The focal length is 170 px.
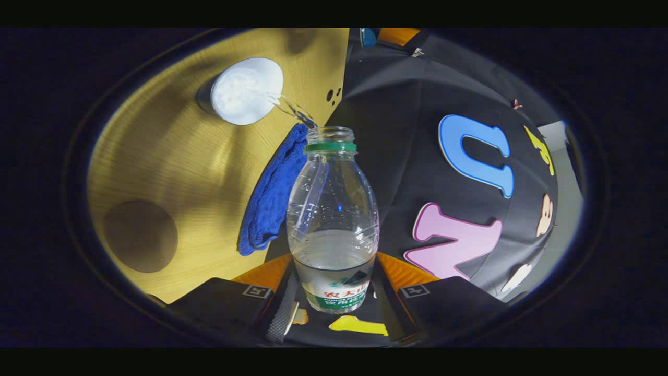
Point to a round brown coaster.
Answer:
(141, 236)

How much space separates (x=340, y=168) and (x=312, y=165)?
0.017 metres

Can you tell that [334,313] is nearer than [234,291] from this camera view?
No

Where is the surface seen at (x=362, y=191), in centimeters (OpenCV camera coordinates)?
(2.0, -0.9, 10.5)

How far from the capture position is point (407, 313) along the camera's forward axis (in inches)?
2.41

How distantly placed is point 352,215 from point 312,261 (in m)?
0.043

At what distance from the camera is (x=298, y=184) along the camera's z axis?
108 mm

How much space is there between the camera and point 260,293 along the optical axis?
7.4cm

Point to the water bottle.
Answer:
(332, 219)

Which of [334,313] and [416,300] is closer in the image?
[416,300]

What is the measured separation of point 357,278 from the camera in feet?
0.365

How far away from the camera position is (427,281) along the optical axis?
87 mm

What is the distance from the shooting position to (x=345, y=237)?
4.01 inches

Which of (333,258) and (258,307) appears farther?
(333,258)

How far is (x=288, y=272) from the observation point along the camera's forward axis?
0.366ft

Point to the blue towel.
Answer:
(271,198)

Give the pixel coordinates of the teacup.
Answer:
(245, 91)

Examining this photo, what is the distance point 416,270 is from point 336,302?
68mm

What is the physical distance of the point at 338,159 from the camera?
0.103 meters

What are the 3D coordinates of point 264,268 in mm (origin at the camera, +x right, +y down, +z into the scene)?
(-49, 54, 113)

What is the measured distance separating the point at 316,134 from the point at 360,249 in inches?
3.47
